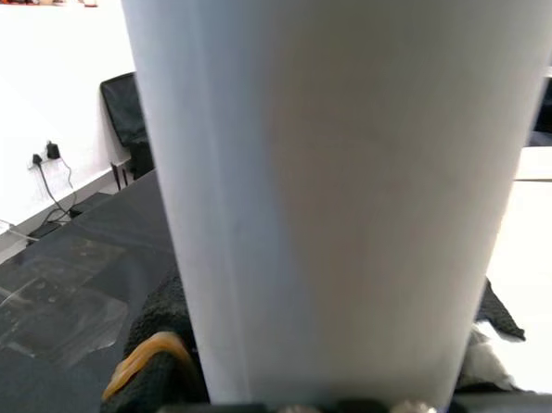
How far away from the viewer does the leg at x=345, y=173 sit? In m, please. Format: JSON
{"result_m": 0.051}
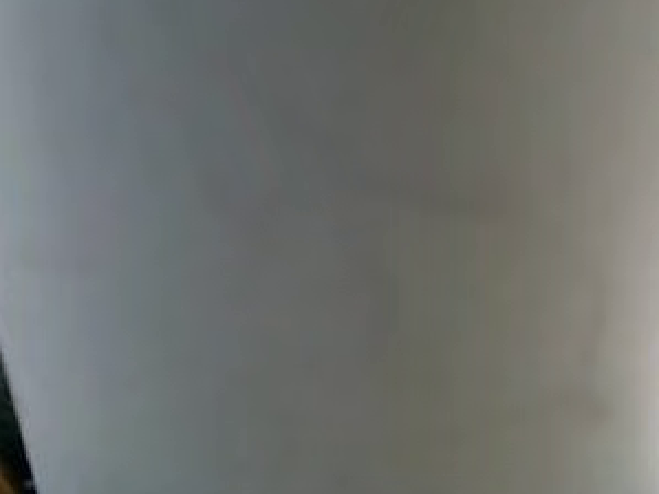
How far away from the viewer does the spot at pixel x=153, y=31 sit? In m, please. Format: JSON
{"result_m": 0.047}
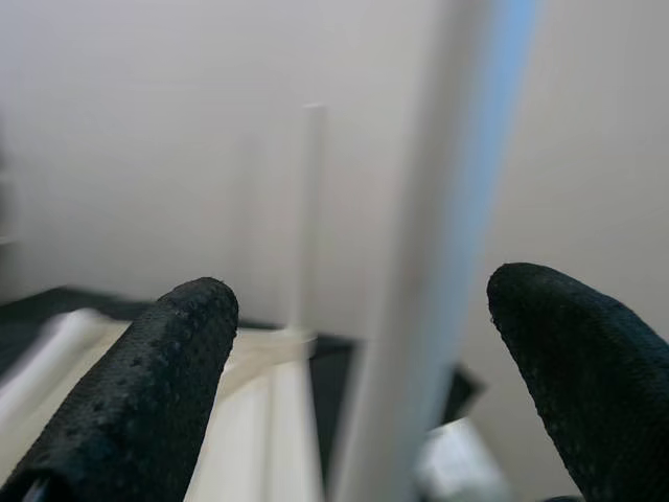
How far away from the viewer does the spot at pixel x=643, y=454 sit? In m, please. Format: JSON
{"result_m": 0.060}
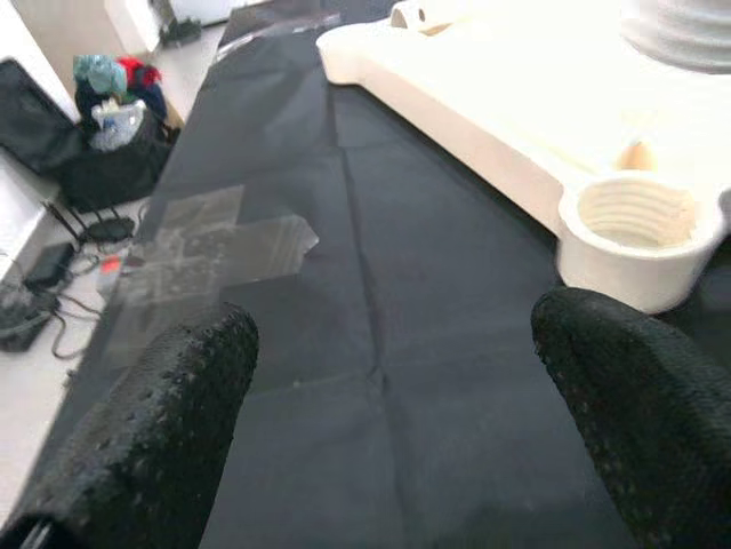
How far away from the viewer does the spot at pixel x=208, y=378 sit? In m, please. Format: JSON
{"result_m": 0.074}
